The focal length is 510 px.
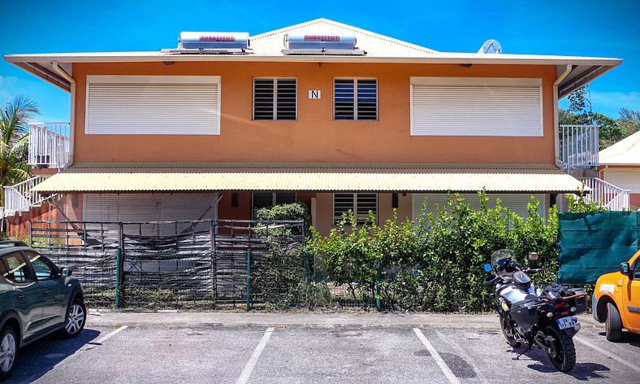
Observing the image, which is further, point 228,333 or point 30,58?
point 30,58

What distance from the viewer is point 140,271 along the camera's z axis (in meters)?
10.9

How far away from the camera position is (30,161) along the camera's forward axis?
1523 centimetres

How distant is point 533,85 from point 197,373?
12.8m

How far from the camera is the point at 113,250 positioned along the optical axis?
11.0 m

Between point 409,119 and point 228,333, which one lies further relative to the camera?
point 409,119

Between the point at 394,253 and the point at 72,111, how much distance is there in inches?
407

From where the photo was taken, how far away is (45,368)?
6805 millimetres

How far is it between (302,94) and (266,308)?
6899 millimetres

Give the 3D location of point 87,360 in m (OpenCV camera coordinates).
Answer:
(-3.26, 2.36, 7.21)

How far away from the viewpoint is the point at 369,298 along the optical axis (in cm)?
1062

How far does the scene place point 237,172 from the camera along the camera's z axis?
563 inches

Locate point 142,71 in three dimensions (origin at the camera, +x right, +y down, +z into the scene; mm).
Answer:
(-5141, -3494, 14914)

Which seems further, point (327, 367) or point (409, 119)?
point (409, 119)

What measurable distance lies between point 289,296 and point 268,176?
4.50 m

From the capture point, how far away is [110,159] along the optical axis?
1488cm

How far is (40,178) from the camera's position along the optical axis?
17656 millimetres

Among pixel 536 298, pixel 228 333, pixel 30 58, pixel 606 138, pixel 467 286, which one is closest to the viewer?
pixel 536 298

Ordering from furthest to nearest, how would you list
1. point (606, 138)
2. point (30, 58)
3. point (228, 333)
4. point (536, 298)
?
point (606, 138), point (30, 58), point (228, 333), point (536, 298)

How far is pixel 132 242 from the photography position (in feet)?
36.2

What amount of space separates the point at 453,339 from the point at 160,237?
6.29 m

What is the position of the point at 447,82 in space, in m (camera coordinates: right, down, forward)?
(3.74, -3.19, 15.04)

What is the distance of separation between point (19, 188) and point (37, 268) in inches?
444
